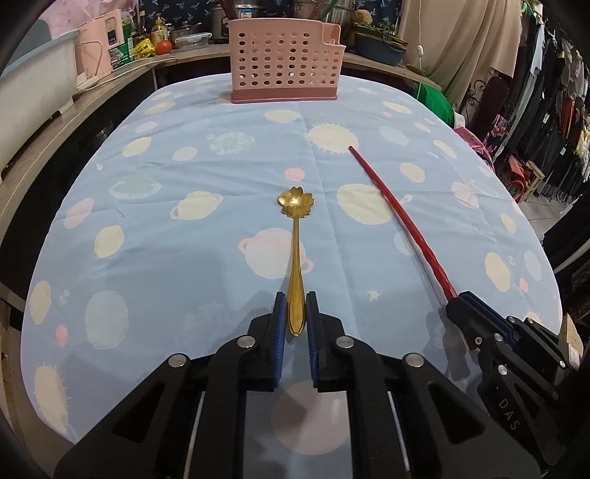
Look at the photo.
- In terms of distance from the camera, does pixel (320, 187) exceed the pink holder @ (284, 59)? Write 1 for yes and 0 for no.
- 0
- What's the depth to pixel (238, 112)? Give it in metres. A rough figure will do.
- About 0.29 metres.
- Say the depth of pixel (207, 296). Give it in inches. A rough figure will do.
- About 5 inches.
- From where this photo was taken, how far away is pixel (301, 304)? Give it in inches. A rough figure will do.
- About 5 inches.
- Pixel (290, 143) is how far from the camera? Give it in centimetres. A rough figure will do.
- About 24 centimetres.
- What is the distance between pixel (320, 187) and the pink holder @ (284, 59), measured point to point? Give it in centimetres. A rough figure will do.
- About 24 centimetres.
